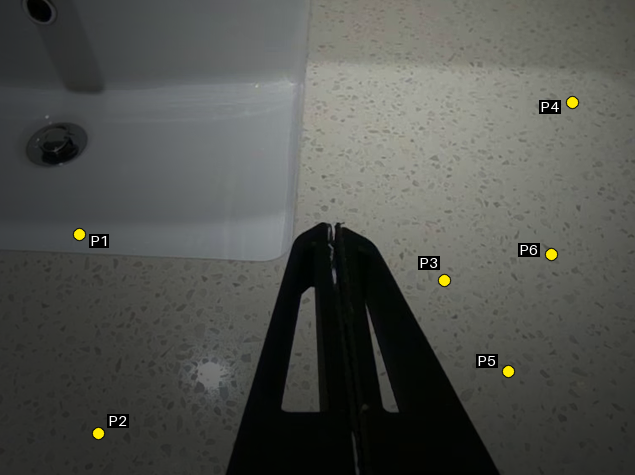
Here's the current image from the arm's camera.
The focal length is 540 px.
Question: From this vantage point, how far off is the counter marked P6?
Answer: 270 millimetres.

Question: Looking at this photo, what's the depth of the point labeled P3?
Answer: 260 millimetres.

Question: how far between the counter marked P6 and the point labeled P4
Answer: 124 millimetres.

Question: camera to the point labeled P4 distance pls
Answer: 342 millimetres.

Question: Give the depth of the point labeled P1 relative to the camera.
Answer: 382 millimetres.

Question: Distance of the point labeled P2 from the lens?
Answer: 198 millimetres.

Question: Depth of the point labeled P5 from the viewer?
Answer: 229 millimetres.

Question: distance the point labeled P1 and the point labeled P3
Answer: 263 millimetres.

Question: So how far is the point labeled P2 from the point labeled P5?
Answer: 168 millimetres.

